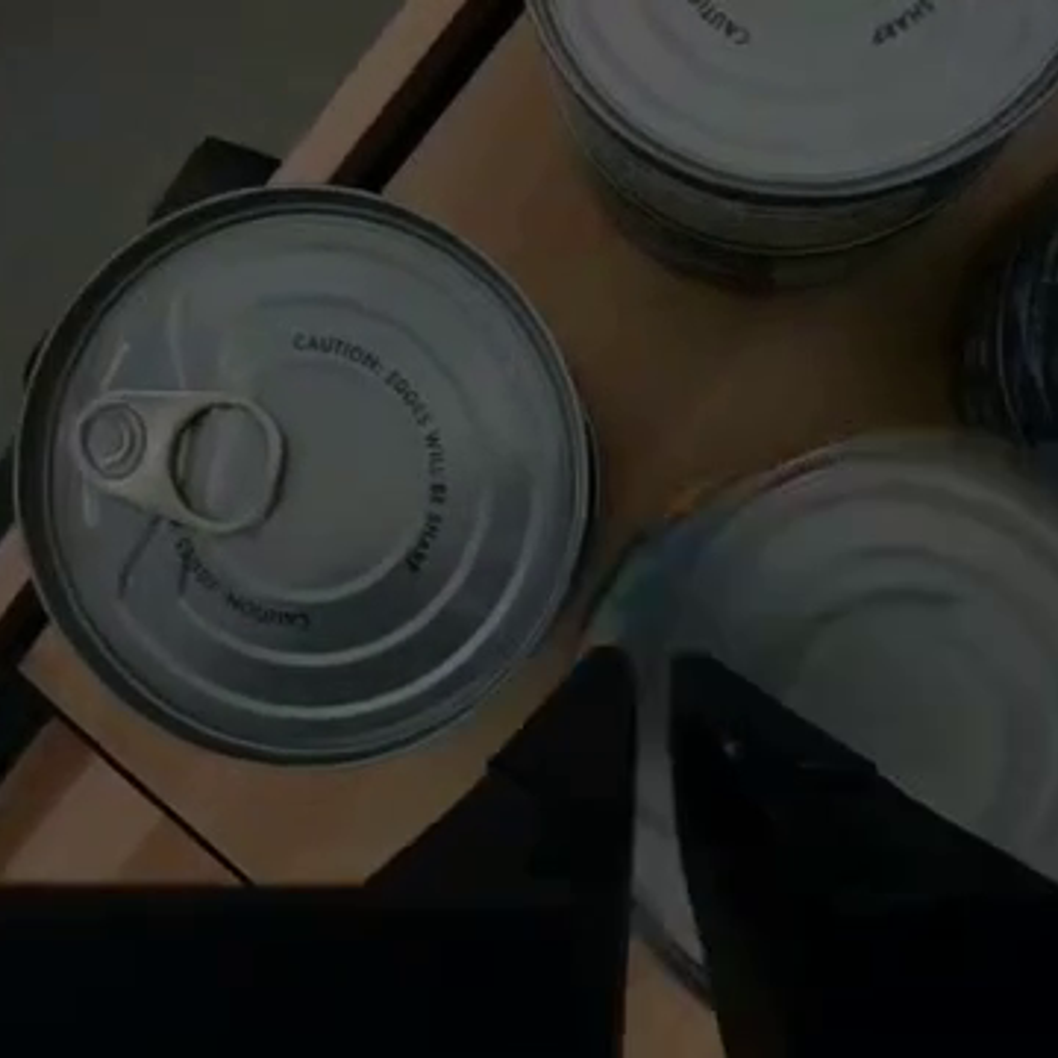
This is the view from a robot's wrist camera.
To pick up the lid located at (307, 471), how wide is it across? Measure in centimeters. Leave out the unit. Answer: 8.6
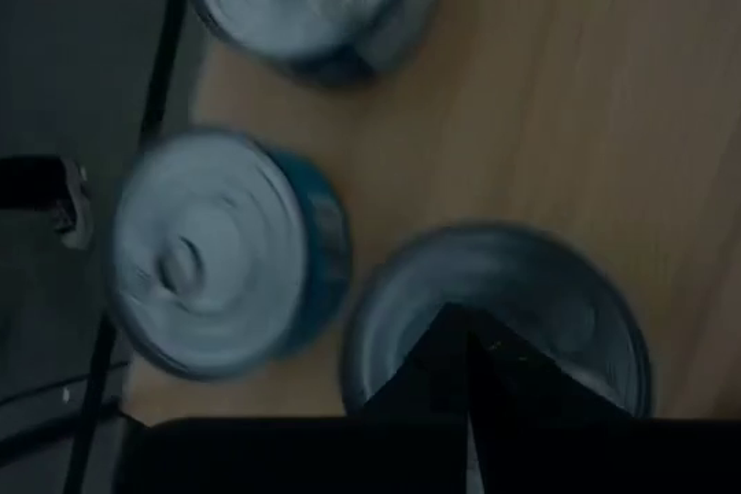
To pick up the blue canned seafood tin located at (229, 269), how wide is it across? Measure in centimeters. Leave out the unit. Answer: 8.5
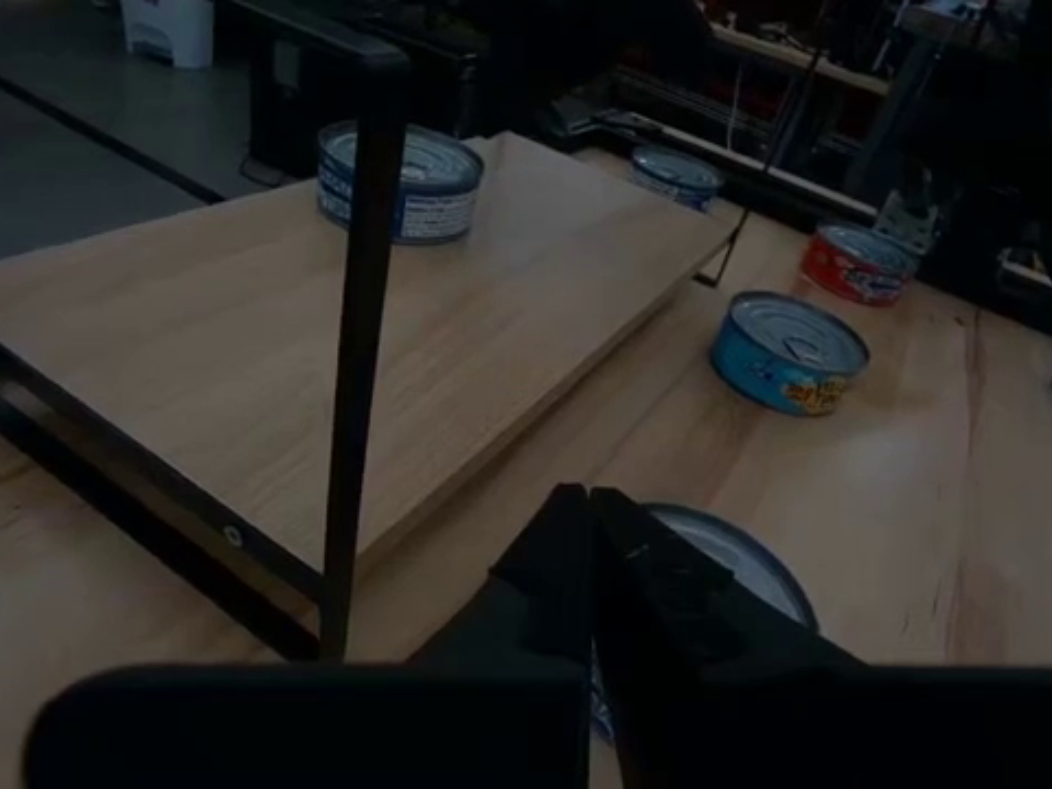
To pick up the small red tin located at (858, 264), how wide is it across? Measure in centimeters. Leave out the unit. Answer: 7.7
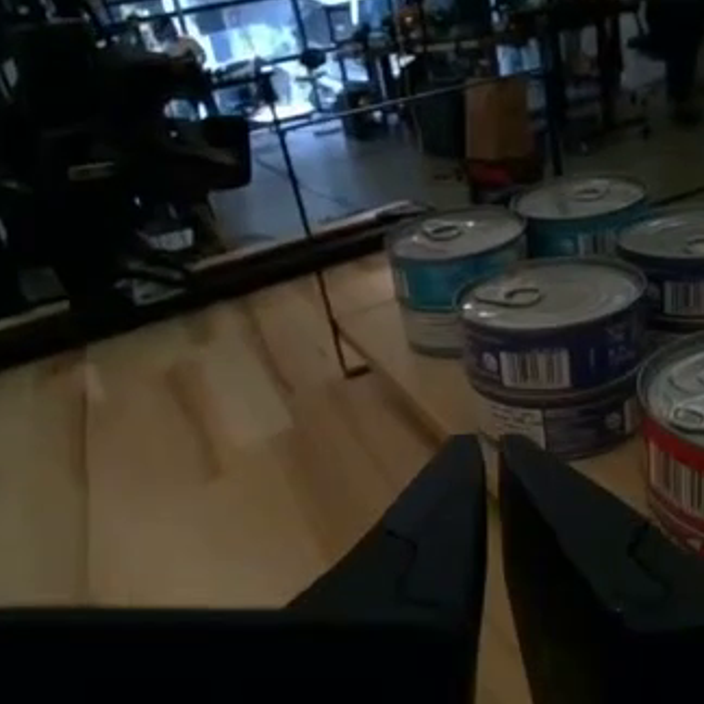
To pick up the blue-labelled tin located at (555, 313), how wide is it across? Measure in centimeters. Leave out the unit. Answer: 7.7
